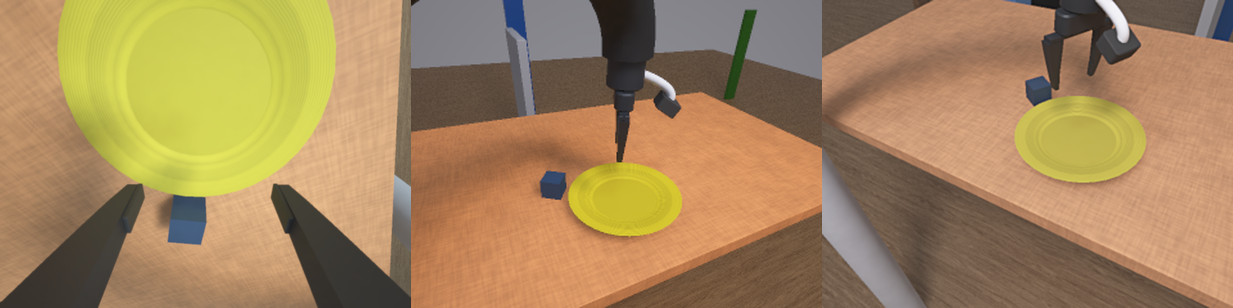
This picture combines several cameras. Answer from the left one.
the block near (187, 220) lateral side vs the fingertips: left
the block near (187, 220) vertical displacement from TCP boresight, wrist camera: down 10.2 cm
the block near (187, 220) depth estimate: 21.8 cm
